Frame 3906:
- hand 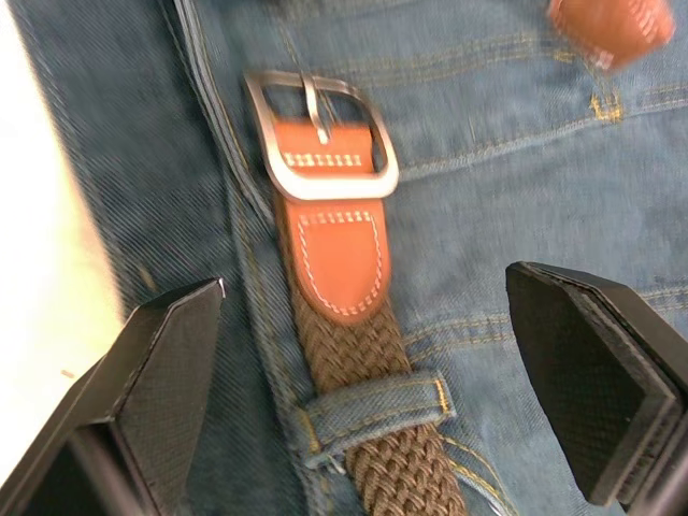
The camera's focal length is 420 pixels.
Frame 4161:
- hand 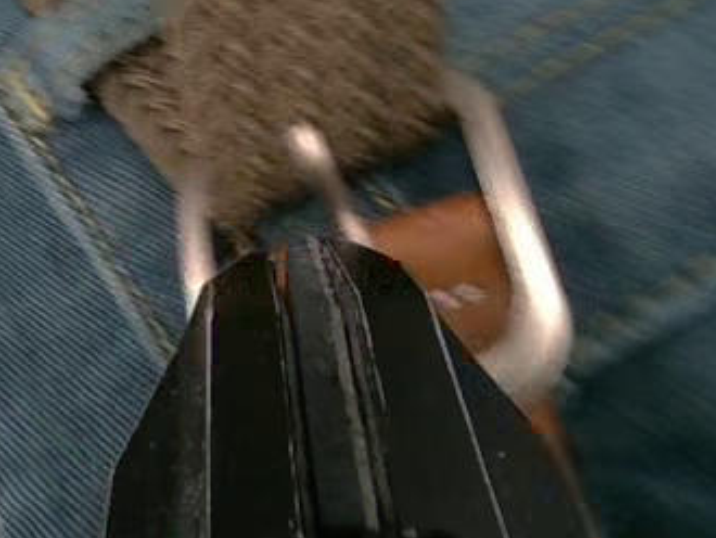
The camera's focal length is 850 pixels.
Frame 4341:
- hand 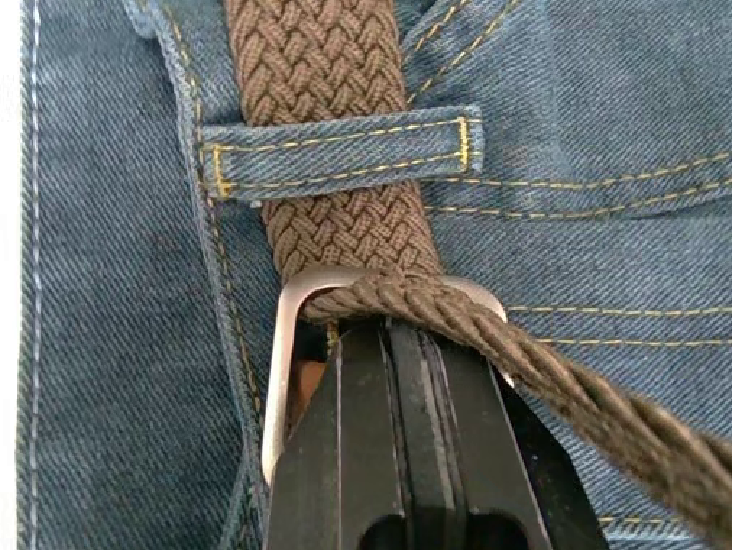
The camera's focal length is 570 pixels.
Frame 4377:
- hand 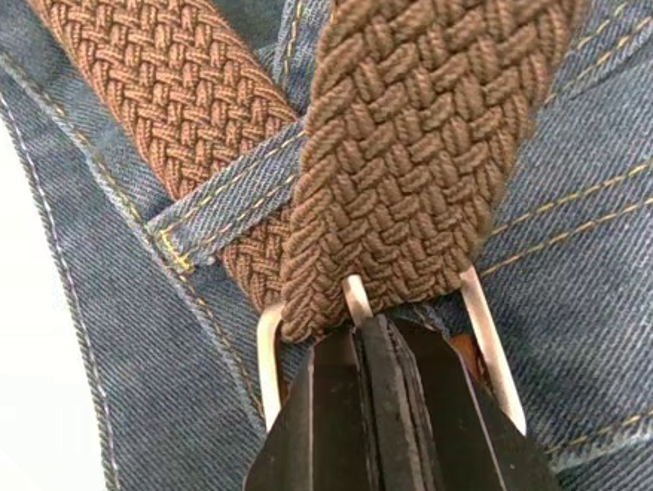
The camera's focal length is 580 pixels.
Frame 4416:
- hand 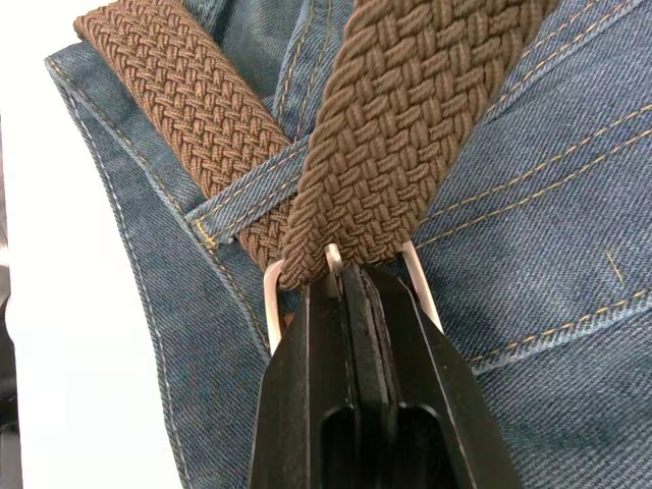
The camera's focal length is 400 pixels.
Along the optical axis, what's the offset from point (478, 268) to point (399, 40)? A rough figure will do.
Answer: -3 cm
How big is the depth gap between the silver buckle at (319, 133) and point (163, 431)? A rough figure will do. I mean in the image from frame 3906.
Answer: 5 cm
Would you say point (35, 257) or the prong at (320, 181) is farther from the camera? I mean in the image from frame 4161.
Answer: point (35, 257)
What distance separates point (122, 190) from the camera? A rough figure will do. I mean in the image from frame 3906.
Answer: 10 cm
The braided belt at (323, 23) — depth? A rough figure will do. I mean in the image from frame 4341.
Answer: 10 cm
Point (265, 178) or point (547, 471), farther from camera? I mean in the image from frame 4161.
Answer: point (265, 178)
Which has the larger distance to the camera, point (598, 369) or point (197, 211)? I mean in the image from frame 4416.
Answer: point (197, 211)
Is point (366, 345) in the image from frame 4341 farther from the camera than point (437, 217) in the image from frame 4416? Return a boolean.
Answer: false
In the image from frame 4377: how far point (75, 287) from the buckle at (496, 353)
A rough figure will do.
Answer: 8 cm
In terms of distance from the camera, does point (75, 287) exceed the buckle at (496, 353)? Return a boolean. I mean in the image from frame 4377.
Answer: true
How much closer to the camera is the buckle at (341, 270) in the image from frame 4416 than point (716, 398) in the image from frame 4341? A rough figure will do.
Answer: 3 cm
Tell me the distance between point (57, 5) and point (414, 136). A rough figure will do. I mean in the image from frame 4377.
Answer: 8 cm
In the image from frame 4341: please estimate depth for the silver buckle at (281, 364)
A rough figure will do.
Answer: 9 cm
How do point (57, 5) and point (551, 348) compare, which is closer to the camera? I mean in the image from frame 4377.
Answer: point (551, 348)
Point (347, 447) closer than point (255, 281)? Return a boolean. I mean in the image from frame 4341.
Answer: true
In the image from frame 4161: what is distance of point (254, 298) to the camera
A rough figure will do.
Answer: 8 cm
